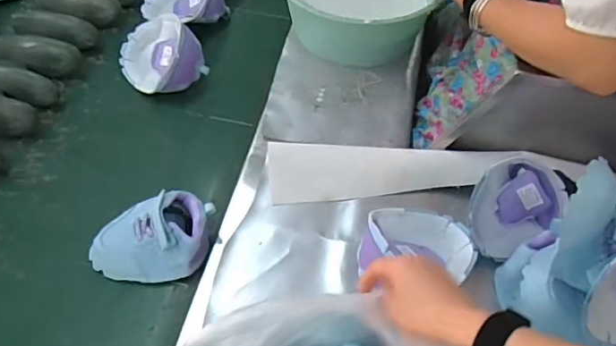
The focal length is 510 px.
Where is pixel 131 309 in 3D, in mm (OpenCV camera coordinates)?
(-232, 180, 662)

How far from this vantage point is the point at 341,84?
3.002 feet

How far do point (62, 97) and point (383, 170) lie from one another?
570 millimetres

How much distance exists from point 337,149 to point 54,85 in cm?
50.1

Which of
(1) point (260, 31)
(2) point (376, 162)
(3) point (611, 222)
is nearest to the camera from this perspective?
(3) point (611, 222)

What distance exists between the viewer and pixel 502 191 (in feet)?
2.27

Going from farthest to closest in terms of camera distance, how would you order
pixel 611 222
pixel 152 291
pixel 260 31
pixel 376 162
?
pixel 260 31 → pixel 376 162 → pixel 152 291 → pixel 611 222

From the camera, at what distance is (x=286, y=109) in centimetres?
85.7

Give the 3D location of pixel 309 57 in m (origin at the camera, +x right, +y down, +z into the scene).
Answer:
(0.003, -0.216, 0.958)

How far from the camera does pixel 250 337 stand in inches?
17.74

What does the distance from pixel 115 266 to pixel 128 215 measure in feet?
0.23

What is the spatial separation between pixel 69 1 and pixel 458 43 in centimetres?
74.1

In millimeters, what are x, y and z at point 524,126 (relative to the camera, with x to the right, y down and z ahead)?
(333, -71, 775)

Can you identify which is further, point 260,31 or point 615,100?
point 260,31

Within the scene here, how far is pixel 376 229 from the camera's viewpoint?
0.66 meters

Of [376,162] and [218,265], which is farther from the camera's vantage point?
[376,162]

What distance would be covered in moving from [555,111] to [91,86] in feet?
2.56

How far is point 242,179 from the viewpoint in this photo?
2.579 feet

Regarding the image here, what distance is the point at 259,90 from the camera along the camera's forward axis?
0.91 meters

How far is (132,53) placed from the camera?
95.9 cm

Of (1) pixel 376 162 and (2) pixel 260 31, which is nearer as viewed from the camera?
(1) pixel 376 162

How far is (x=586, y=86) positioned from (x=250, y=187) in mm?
468

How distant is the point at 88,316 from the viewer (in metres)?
0.65
